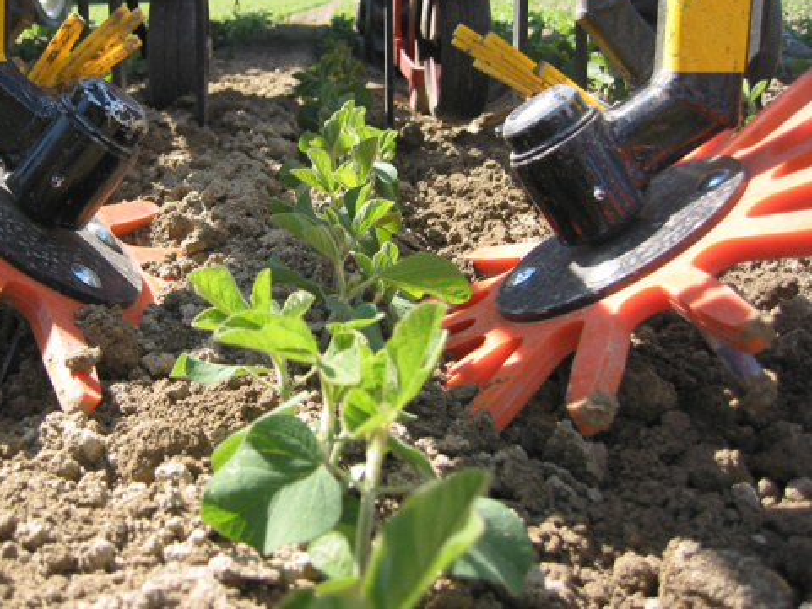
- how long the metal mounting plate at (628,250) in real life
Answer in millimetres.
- approx. 172 millimetres
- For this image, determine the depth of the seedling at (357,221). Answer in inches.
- approx. 35.0 inches
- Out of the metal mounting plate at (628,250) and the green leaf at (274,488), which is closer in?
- the green leaf
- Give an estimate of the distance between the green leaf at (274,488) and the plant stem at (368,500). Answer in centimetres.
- approx. 4.4 centimetres
